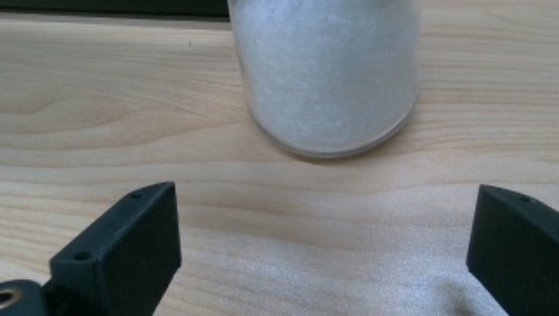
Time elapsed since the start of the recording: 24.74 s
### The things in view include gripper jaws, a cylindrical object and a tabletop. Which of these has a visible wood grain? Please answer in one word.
Tabletop

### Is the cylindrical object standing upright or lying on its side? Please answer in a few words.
Standing upright

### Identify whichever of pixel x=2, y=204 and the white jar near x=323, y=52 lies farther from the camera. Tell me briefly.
Pixel x=2, y=204 is more distant.

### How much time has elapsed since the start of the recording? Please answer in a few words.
24.74 seconds

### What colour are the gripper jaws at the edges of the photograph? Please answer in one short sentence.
The gripper jaws are black.

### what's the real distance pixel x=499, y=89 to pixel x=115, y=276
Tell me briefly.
It comes to 18.6 cm.

